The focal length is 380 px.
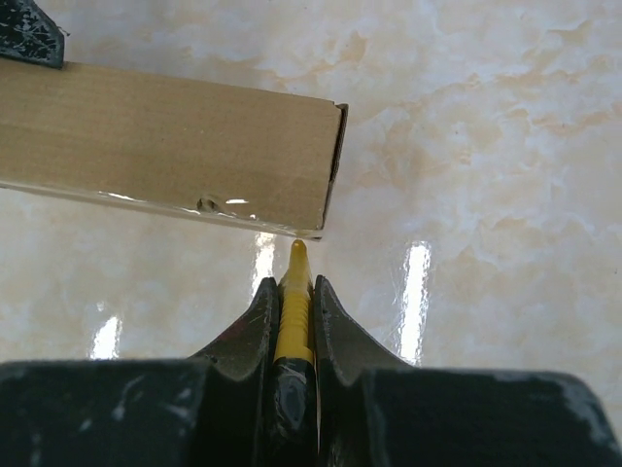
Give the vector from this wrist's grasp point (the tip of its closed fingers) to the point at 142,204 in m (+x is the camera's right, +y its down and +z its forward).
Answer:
(-0.063, -0.033, 0.001)

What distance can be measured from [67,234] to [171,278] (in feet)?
0.240

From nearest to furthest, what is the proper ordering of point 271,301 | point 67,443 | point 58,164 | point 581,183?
point 67,443, point 271,301, point 58,164, point 581,183

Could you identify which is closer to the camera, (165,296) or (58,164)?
(58,164)

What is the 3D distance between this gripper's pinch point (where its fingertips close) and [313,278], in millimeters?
89

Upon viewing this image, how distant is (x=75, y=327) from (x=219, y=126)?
0.582 feet

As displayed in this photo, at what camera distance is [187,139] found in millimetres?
147

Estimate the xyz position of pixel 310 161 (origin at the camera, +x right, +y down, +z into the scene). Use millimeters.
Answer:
(0, -29, 146)

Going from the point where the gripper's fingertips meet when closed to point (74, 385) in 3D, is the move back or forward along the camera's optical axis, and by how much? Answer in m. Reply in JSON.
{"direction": "back", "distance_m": 0.116}

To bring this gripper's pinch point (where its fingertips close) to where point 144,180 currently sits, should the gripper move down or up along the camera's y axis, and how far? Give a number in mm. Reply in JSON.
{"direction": "up", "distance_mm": 42}

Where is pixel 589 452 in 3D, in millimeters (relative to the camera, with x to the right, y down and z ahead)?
(22, 17, 29)

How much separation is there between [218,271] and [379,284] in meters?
0.101

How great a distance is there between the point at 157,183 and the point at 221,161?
26 millimetres

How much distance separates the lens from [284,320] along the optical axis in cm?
10.8

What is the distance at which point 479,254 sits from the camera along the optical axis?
237 mm

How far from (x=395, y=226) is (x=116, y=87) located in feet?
0.545

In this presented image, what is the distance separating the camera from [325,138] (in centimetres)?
14.7

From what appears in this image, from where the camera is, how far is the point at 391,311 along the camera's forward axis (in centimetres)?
23.7

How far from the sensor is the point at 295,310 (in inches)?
4.47

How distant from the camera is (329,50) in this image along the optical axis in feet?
0.794

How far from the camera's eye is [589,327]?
23.5 centimetres

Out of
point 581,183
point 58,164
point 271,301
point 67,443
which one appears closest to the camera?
point 67,443

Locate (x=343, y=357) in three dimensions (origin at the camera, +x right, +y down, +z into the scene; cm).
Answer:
(0.7, 2.5, 7.7)

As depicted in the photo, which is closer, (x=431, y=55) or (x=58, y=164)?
(x=58, y=164)

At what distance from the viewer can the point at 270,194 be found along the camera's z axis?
0.145 m

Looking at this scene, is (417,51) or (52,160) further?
(417,51)

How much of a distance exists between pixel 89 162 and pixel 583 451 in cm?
16.6
